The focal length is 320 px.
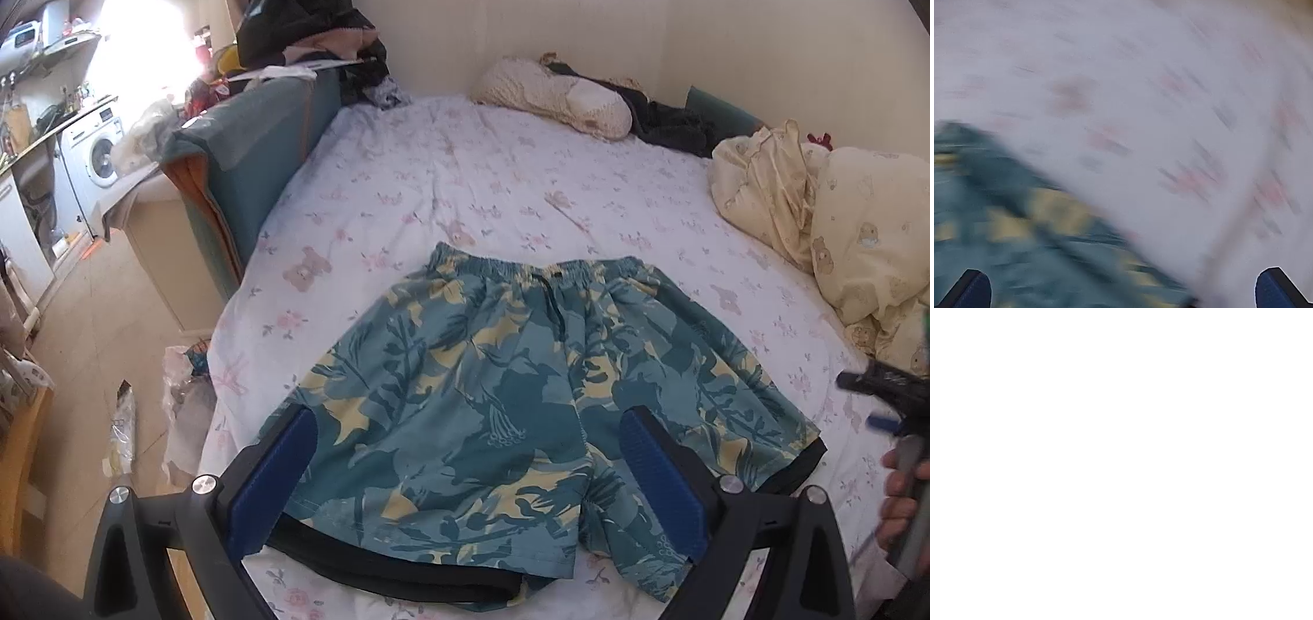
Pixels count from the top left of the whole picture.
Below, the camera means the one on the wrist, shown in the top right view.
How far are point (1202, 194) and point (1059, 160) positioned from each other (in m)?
0.141

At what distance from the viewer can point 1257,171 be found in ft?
0.810

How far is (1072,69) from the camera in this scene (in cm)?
38.8

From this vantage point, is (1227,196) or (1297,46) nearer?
(1227,196)

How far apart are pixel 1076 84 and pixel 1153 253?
0.224 m

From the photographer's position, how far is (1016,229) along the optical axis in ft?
0.844

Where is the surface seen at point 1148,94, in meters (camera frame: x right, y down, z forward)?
(0.026, -0.062, 0.330)

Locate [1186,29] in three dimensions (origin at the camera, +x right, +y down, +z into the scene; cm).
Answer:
(8.0, -16.0, 38.6)

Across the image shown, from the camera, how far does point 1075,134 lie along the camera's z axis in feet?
1.054

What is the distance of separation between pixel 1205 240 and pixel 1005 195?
18.0 centimetres

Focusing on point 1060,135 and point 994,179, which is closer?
point 994,179

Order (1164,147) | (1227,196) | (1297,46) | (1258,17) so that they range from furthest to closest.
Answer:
(1258,17), (1297,46), (1164,147), (1227,196)

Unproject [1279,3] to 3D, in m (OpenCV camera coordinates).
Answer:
(0.221, -0.219, 0.386)

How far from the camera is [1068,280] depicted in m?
0.223

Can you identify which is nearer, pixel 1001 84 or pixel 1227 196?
pixel 1227 196

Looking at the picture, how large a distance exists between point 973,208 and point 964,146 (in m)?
0.079

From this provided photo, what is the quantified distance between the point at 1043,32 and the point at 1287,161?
394mm

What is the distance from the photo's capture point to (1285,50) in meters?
0.327

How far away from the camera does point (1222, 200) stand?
241 mm

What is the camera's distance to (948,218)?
0.295 m

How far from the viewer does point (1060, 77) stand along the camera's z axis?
385 mm

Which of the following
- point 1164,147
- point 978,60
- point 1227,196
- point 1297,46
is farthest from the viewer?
point 978,60

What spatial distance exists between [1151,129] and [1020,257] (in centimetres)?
16.5
